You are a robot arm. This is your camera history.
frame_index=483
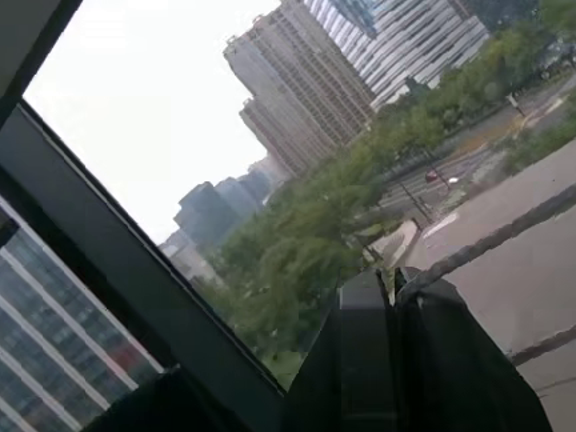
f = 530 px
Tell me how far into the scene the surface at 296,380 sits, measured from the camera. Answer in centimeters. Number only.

7.1

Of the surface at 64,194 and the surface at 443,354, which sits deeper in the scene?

surface at 64,194

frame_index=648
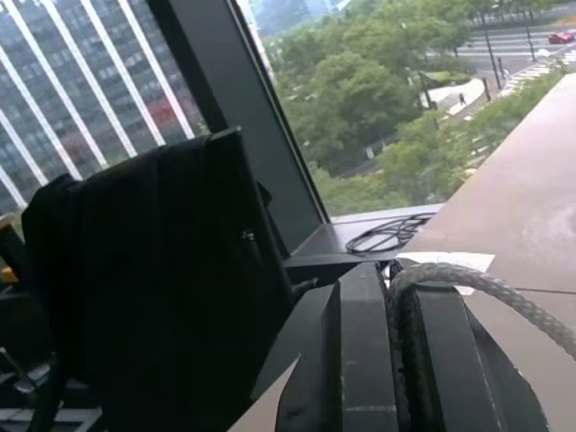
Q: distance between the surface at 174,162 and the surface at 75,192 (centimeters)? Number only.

18.5

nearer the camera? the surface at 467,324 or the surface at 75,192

surface at 467,324

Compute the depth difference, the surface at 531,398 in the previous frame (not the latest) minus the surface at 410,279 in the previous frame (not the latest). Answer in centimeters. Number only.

-2.3

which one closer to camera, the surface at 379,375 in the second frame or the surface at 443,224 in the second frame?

surface at 379,375 in the second frame

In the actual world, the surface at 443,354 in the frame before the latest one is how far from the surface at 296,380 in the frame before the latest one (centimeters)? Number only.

2.0

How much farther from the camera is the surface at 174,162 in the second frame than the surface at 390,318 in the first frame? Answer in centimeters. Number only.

71.3

